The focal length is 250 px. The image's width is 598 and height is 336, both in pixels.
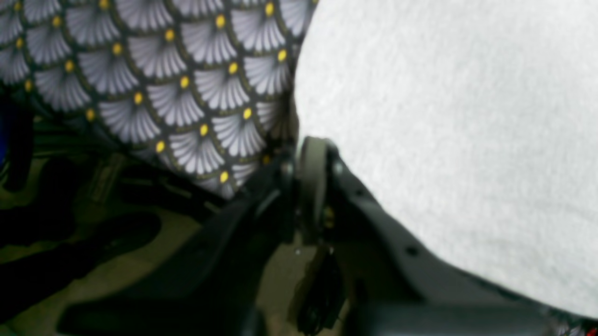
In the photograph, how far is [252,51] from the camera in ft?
0.48

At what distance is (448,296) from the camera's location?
52mm

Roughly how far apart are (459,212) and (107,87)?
0.22m

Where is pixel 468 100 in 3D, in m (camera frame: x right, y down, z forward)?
(0.099, -0.042, 0.151)

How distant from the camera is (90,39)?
0.14m

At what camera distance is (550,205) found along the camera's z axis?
153 millimetres

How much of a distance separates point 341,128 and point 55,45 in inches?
6.53

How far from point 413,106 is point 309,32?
75 mm

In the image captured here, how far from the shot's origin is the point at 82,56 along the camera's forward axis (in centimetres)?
14.0

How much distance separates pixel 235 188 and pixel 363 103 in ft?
0.29

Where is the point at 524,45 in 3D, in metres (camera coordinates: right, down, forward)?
(0.135, -0.077, 0.153)

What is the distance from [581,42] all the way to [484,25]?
6.0 centimetres

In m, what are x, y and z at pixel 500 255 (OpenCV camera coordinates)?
(0.117, 0.051, 0.149)

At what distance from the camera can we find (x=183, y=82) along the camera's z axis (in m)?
0.14

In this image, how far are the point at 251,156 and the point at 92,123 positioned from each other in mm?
91

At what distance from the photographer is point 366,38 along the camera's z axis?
0.481 ft

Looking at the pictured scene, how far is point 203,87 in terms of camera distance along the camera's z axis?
0.15m

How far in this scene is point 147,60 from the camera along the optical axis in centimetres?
14.3
